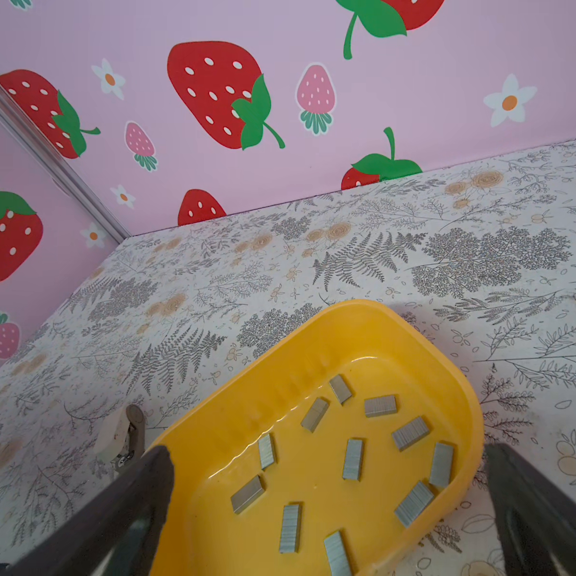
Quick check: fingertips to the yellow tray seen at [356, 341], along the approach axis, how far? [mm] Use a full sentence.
Only counting the approach direction, the yellow tray seen at [356, 341] is forward of the fingertip plane by 188 millimeters.
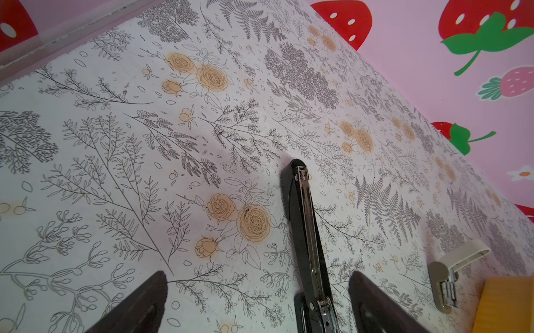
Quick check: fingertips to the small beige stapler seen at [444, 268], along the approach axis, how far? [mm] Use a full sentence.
Only counting the approach direction, the small beige stapler seen at [444, 268] is forward of the fingertip plane by 130 millimeters.
